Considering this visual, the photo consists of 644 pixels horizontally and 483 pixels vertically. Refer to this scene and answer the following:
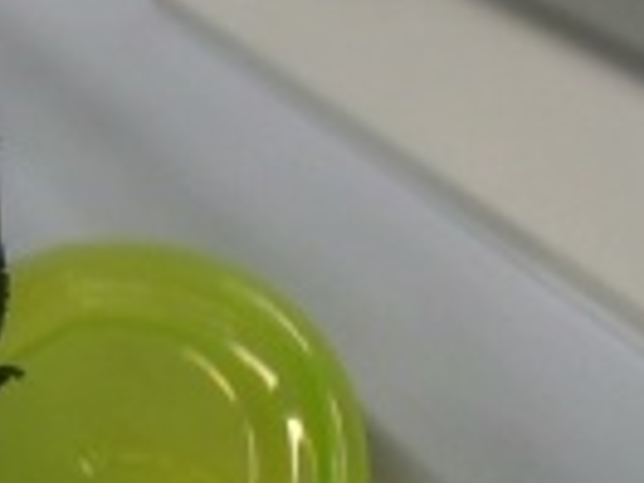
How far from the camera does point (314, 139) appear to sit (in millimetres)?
358

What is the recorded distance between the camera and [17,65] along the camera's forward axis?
0.391m

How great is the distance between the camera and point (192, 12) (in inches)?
15.41

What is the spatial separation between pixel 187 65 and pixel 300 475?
219mm

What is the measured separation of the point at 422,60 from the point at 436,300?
3.73 inches

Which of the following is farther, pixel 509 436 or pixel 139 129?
pixel 139 129

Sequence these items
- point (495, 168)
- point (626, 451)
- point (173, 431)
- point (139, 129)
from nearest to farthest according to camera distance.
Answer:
point (173, 431), point (626, 451), point (495, 168), point (139, 129)

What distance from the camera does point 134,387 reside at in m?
0.222

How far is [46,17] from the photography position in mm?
412

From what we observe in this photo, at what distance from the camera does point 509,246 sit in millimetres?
318

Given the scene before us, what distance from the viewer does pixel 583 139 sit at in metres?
0.332

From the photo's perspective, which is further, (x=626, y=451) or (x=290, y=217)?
(x=290, y=217)

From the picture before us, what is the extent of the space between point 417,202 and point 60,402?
15.0 centimetres

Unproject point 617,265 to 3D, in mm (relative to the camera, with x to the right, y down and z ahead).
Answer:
(81, 6, 298)

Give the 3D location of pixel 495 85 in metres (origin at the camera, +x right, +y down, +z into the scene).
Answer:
(0.057, -0.052, 0.351)

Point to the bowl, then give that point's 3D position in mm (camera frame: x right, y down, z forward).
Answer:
(134, 480), at (-36, 45, 208)

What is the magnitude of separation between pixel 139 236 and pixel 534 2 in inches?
6.60

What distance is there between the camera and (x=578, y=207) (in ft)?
1.029
